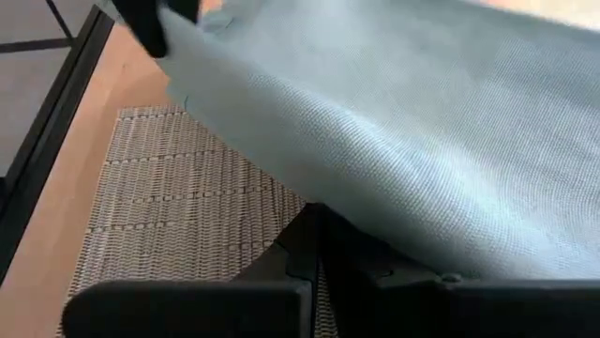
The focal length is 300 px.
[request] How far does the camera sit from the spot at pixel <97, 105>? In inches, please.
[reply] 5.8 in
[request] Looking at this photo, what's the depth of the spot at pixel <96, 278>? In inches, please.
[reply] 4.1 in
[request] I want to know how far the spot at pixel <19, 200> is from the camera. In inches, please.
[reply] 4.8 in
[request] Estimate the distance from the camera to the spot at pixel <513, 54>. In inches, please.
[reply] 5.8 in
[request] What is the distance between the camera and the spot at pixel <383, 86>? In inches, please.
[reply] 5.6 in
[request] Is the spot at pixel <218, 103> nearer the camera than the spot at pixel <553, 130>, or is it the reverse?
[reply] the spot at pixel <218, 103>
